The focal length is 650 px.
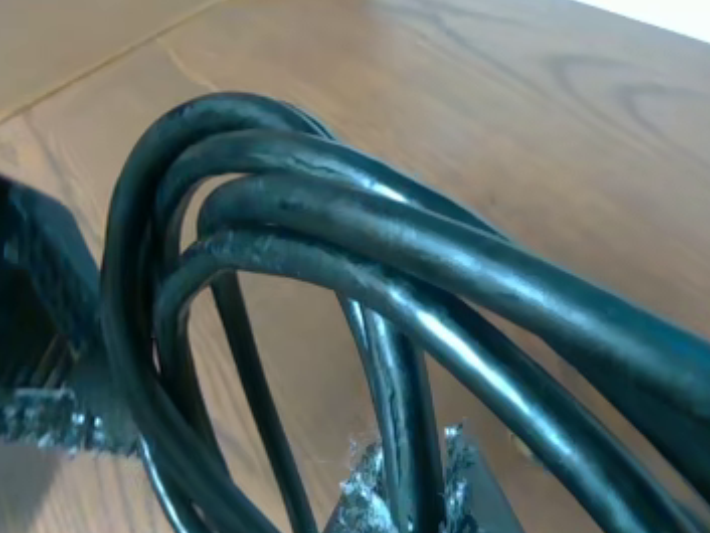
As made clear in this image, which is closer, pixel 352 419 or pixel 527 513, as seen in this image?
pixel 527 513

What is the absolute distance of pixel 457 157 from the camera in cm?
56.9

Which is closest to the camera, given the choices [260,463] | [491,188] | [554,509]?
[554,509]

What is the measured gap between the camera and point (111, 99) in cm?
84.1

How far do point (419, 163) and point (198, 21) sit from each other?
513 millimetres

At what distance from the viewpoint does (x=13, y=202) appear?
176 mm

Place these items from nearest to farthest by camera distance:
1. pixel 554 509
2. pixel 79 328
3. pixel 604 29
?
1. pixel 79 328
2. pixel 554 509
3. pixel 604 29

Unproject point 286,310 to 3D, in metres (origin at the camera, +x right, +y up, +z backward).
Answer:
(-0.051, -0.034, -0.507)

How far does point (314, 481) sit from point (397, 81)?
43.4cm

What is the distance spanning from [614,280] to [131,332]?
0.377 metres

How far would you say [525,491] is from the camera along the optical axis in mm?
357

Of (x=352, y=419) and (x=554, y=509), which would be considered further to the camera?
(x=352, y=419)

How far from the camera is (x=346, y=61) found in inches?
29.04

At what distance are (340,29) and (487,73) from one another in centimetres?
23.1

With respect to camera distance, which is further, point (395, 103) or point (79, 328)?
point (395, 103)

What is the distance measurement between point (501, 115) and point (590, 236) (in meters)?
0.175

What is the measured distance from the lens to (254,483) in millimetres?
409

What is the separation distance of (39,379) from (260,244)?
0.113 m

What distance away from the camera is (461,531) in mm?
73

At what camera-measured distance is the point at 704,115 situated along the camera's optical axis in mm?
513

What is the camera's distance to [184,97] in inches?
31.15

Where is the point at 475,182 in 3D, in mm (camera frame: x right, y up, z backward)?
(102, 71, -543)

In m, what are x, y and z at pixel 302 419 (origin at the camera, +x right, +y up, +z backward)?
(-0.034, -0.101, -0.436)
